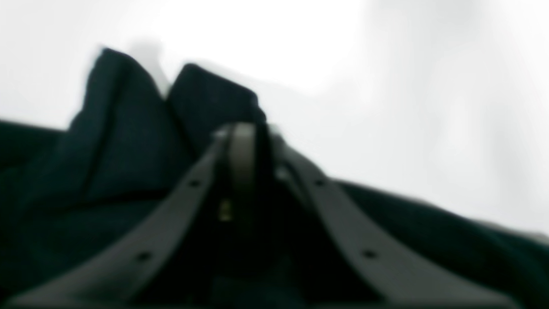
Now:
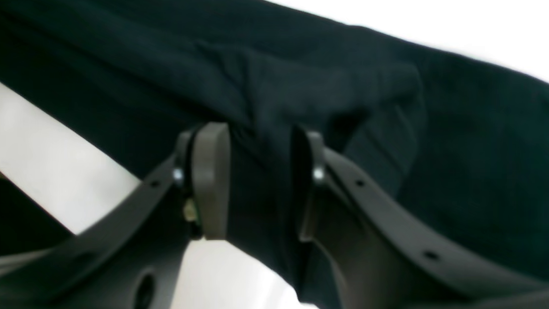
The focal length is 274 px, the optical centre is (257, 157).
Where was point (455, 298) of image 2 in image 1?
on the gripper
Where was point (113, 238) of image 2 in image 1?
on the gripper
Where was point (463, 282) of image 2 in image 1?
on the gripper
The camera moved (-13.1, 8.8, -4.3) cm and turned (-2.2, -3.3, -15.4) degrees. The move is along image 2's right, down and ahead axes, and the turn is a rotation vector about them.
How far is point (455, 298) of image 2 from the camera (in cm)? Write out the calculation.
Match in image 1: it moves with the camera, so can't triangulate
Estimated depth ≈ 4.6 cm
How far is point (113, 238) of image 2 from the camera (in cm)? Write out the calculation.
Match in image 1: it moves with the camera, so can't triangulate
Estimated depth ≈ 6.1 cm
